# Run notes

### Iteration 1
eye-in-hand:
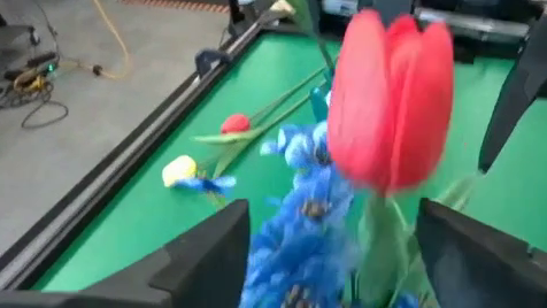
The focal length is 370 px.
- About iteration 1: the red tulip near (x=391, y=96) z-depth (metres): 0.090
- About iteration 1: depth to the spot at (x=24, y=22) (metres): 3.297

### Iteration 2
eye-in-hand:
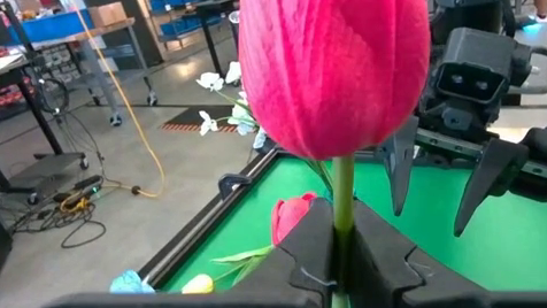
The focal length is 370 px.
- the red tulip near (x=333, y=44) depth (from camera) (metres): 0.072
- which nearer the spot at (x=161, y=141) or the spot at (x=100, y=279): spot at (x=100, y=279)
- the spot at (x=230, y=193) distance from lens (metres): 0.806

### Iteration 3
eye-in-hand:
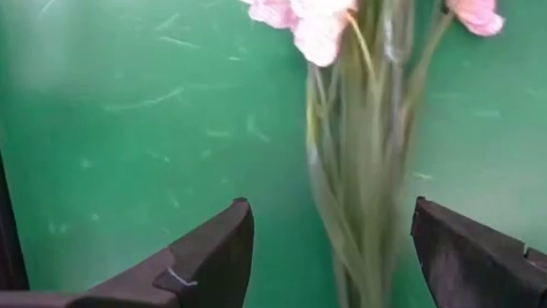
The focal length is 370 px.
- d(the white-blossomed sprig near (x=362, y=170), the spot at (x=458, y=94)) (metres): 0.050
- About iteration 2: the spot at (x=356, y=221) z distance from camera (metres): 0.088
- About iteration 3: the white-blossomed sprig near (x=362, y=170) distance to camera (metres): 0.133
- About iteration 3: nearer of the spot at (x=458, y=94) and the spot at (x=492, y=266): spot at (x=492, y=266)
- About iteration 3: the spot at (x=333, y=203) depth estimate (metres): 0.134
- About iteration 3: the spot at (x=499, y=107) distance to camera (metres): 0.137
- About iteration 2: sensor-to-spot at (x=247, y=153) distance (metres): 2.954
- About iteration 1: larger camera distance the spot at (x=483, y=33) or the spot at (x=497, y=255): spot at (x=483, y=33)
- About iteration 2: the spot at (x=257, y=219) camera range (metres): 0.726
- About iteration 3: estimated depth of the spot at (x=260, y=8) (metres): 0.142
